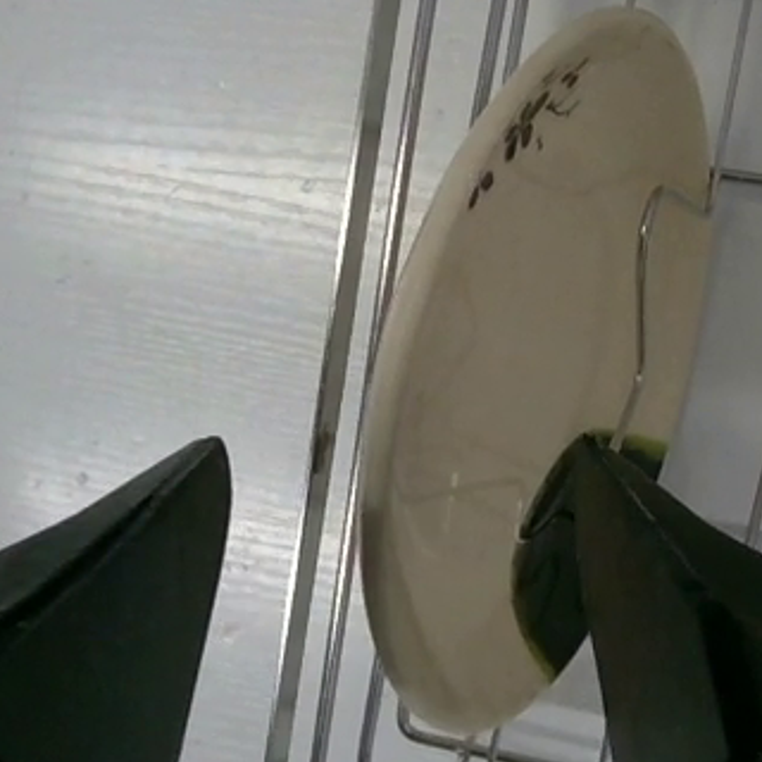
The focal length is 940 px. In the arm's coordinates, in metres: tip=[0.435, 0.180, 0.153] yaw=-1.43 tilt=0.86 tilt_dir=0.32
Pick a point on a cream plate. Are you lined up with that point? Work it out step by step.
Cream plate: at (436, 503)
Going straight down, the gripper lands at: (397, 466)
Gap right in the picture ~ 0.003 m
Gap up in the picture ~ -0.008 m
Picture right, in the arm's axes = (cos(yaw), sin(yaw)) = (cos(-1.43), sin(-1.43)) = (0.140, -0.990)
Picture up, in the arm's axes = (-sin(yaw), cos(yaw)) = (0.990, 0.140)
Move = gap right * picture right + gap up * picture up = 0.003 * (0.140, -0.990) + (-0.008) * (0.990, 0.140) = (-0.007, -0.004) m
Goal = tip + move = (0.435, 0.180) + (-0.007, -0.004) = (0.428, 0.176) m
Distance to move = sqrt((-0.007)**2 + (-0.004)**2) = 0.008 m
Lined up (within 0.02 m)? 0.008 < 0.02, so yes
